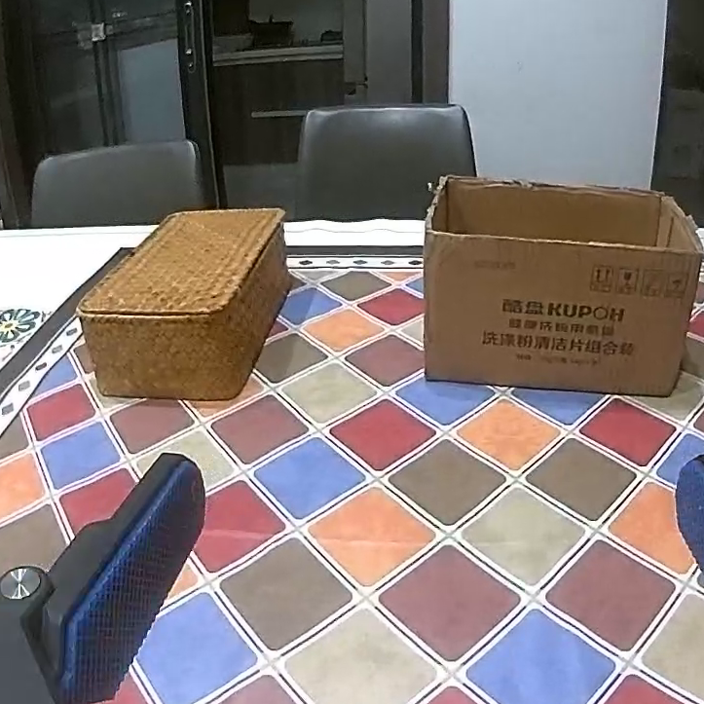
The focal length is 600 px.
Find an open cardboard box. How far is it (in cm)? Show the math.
Position in the image: (559, 296)
Opposite edges: (422, 277), (695, 297)
Size in pixels = sqrt((695 - 422)^2 + (297 - 277)^2) = 274 px
True size: about 23.1 cm
Depth = focal length * true size / size in pixels = 600 * 23.1 / 274 = 50.6 cm
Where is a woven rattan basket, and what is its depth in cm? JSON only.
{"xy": [184, 301], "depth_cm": 49.6}
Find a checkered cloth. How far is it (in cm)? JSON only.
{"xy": [447, 535], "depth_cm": 39.3}
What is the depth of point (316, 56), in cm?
333.6
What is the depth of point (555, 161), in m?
1.65
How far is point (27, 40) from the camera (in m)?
1.54
